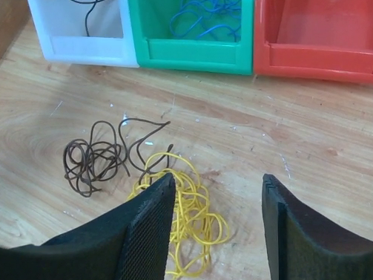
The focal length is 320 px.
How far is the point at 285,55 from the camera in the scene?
27.1cm

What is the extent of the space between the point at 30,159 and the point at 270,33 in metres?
0.285

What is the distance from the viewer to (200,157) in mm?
305

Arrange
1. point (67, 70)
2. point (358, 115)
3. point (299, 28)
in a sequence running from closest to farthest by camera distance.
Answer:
1. point (358, 115)
2. point (299, 28)
3. point (67, 70)

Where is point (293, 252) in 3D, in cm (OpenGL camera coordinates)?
(2.6, -2.8, -7.5)

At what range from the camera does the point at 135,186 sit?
1.030ft

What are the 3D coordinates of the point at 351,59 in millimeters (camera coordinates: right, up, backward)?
(138, 67, -250)

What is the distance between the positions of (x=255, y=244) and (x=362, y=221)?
88 mm

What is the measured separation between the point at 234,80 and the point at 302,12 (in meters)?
0.109

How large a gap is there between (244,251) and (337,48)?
18.6 cm

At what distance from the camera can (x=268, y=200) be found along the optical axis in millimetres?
118

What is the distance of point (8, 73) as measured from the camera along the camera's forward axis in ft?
1.452

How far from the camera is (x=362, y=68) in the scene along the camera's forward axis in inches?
9.81

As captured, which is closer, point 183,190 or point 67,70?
point 183,190

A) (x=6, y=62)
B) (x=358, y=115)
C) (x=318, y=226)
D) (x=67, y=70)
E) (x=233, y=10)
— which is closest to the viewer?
(x=318, y=226)

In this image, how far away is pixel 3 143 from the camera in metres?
0.394

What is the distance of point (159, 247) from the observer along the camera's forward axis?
11.8 cm

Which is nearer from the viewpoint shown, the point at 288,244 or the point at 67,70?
the point at 288,244

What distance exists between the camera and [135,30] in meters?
0.320

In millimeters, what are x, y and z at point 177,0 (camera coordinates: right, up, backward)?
(-9, 162, -375)

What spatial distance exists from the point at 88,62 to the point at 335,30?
26.6 centimetres

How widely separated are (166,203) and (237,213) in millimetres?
155

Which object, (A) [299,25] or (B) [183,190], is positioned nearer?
(B) [183,190]
